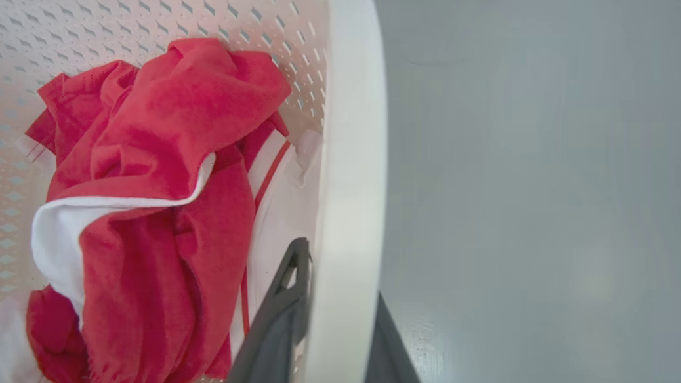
Is the point at <10, 219> farther from the camera than the point at <137, 250>? -> yes
Is the point at <237, 216> more in the foreground than the point at <87, 240>? -> no
what depth is the point at <64, 207> at
Report lengths in mm. No need to be exact. Write numbers in words. -> one hundred fourteen millimetres
Roughly how far is the point at <64, 207> from the point at <10, 219> in the actual scene, in mm? No need to be exact. Write numbers in words. -> one hundred fifty-five millimetres
What's the depth to the point at <208, 254>, in mm? No need to be exact. Write numbers in words. -> one hundred thirty-seven millimetres
Is it more than 310 millimetres from the camera to the point at <4, 210>? -> no
